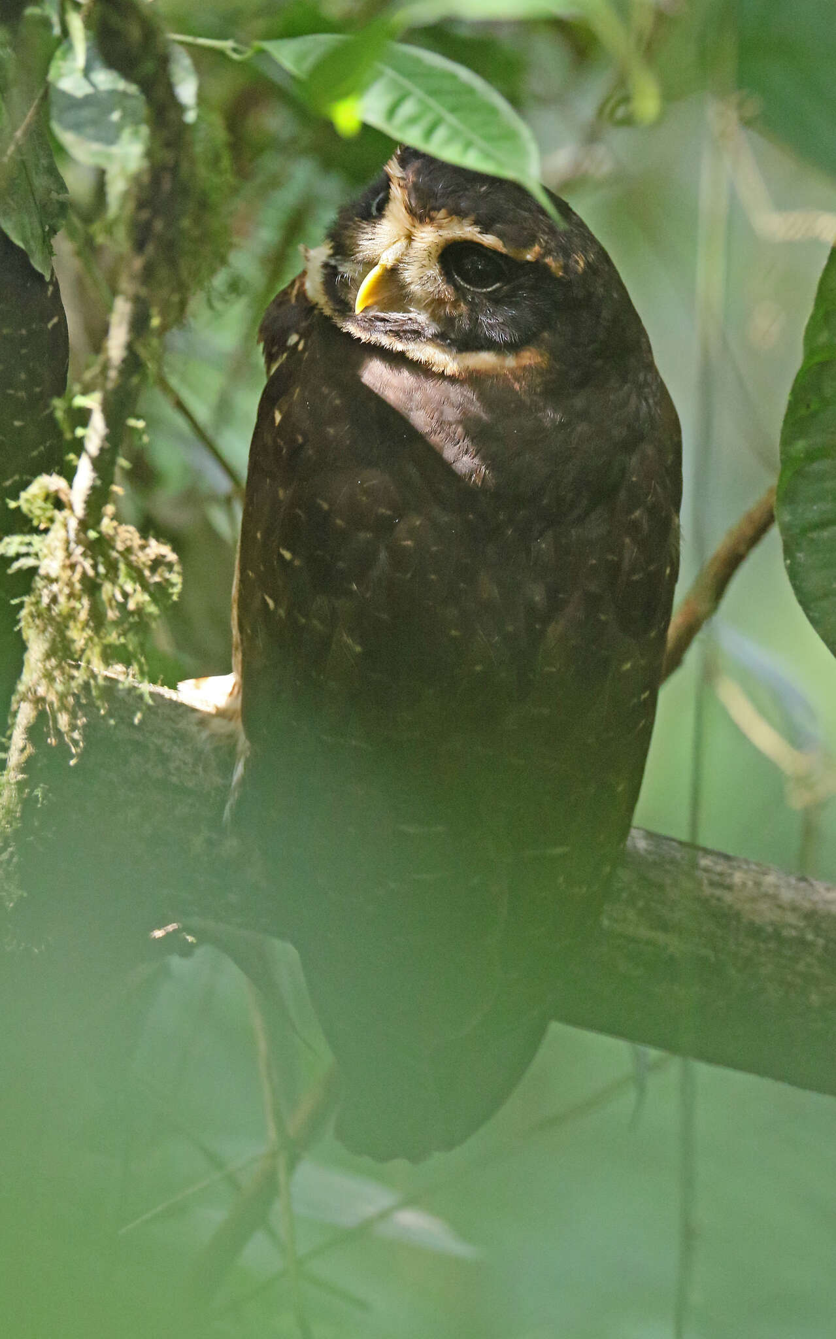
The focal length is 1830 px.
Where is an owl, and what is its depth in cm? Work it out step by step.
Position in the image: (451, 629)
Edges: (427, 1152), (475, 172)
Span in the image = sqrt((475 - 427)**2 + (1152 - 172)**2) = 981 px
True span ~ 34.9 cm
Depth = focal length * true span / span in the image = 1830 * 34.9 / 981 = 65.1 cm
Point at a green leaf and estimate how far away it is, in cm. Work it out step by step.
Position in the image: (433, 108)
Edges: (264, 42), (539, 162)
Span in the image = sqrt((539 - 264)**2 + (162 - 42)**2) = 300 px
True span ~ 8.5 cm
Depth = focal length * true span / span in the image = 1830 * 8.5 / 300 = 51.9 cm
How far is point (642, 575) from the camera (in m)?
0.654
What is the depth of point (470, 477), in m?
0.635
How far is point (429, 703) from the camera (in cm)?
63.4
